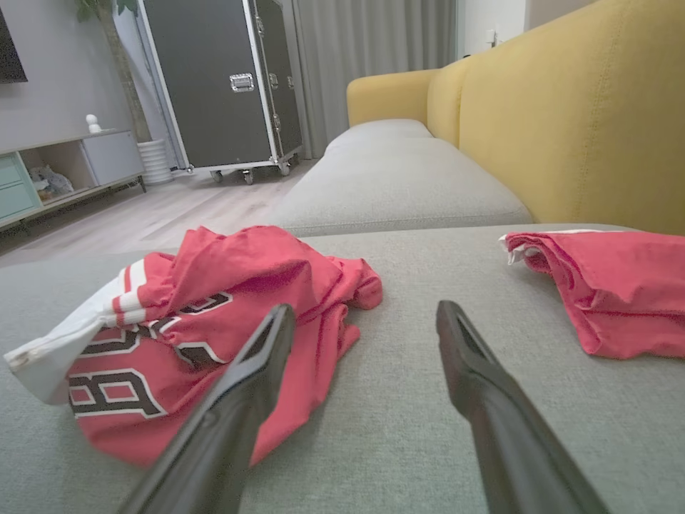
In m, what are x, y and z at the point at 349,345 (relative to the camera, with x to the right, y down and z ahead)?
(0.005, 0.066, 0.261)

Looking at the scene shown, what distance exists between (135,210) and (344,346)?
104.25 inches

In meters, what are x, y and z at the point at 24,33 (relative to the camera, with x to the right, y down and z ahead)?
(-2.114, -1.485, 2.428)

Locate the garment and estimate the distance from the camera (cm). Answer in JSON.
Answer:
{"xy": [224, 300], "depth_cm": 20.2}

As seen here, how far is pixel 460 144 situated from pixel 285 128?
1856 mm

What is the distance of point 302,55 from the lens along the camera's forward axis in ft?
11.308

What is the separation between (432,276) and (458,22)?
3.509m

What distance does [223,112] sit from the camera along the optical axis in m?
2.643

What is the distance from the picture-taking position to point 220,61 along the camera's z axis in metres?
2.508

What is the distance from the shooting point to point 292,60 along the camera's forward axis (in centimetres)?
345.1

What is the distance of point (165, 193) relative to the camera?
9.534ft

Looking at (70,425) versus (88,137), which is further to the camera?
(88,137)

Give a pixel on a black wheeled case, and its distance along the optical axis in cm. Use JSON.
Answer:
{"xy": [224, 78], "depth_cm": 254.6}

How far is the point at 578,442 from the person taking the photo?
0.587 feet

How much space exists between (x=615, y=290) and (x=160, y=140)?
368.5 cm

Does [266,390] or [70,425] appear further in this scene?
[70,425]

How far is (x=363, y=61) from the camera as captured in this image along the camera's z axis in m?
3.412

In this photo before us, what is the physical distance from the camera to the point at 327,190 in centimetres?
82.9
